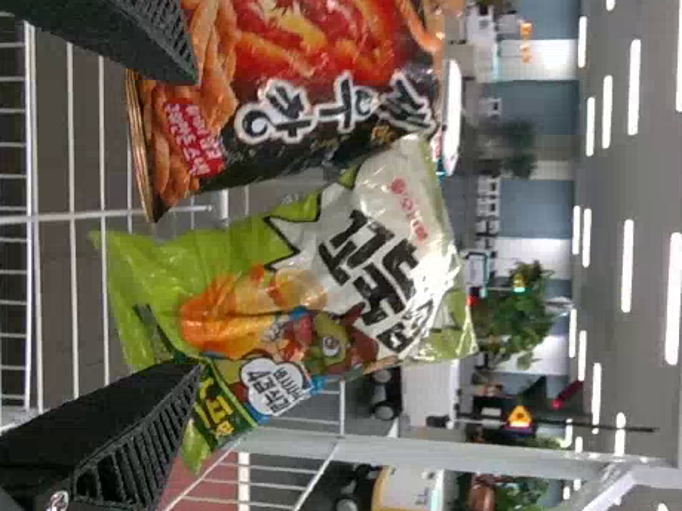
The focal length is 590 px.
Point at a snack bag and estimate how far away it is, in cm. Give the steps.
Pixel: (334, 285)
Endpoints: (126, 358), (455, 252)
Size in the image = √((455 − 126)² + (358 − 252)²) = 346 px
Real size ≈ 21.4 cm
Distance = focal length × real size ÷ size in the image = 590 × 21.4 ÷ 346 = 36.5 cm
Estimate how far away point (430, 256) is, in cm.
37.6
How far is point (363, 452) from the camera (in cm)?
43.5
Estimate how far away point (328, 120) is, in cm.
37.1
